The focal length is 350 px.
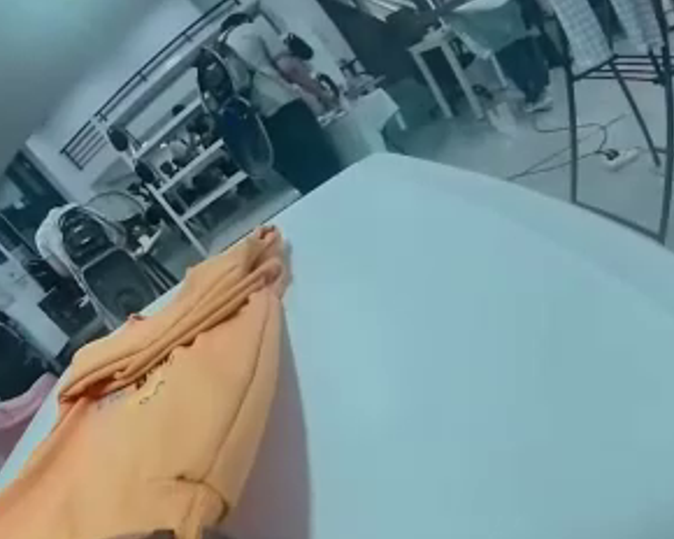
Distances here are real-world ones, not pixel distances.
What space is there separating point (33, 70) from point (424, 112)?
398.4 centimetres

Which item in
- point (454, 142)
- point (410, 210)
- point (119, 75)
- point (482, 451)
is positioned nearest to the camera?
point (482, 451)

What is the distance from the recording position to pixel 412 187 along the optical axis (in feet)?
1.367

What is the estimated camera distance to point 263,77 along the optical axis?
6.466 feet

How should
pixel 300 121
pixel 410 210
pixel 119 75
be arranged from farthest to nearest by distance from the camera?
pixel 119 75
pixel 300 121
pixel 410 210

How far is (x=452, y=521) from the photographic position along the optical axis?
0.114 m

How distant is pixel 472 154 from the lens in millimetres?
2637

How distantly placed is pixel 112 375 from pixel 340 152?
7.560 feet

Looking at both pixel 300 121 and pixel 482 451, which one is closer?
pixel 482 451

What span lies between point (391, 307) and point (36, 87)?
4372 mm

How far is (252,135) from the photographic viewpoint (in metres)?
1.940

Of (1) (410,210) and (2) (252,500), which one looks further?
(1) (410,210)

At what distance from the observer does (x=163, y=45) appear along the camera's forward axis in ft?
24.693

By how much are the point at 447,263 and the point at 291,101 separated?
205.0cm

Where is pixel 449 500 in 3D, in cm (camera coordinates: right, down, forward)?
(4.9, 8.2, 12.2)

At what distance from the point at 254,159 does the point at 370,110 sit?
96.0cm

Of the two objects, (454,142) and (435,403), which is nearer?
(435,403)

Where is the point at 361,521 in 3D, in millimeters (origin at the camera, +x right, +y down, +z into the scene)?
(18, 100, 126)

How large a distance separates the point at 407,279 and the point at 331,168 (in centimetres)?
211.8

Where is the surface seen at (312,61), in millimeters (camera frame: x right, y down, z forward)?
(-108, -1965, 3347)

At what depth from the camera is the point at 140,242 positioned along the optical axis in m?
2.548

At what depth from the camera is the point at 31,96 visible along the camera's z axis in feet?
9.085

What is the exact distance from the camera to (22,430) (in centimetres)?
114.8
